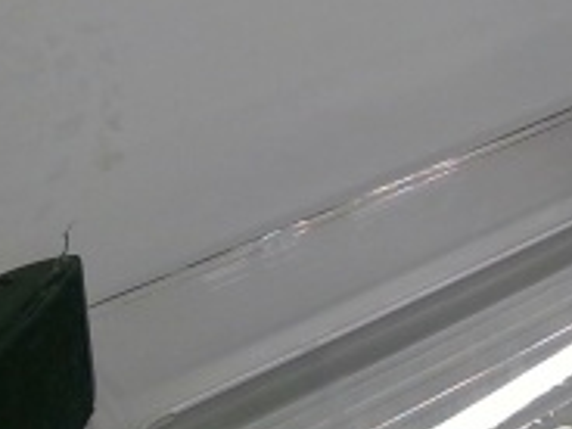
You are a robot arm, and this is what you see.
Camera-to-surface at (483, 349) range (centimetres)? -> ~23.9 cm
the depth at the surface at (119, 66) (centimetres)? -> ~33.8 cm
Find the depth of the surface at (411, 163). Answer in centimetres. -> ~29.3 cm
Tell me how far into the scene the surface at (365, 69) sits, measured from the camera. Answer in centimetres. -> ~32.9 cm
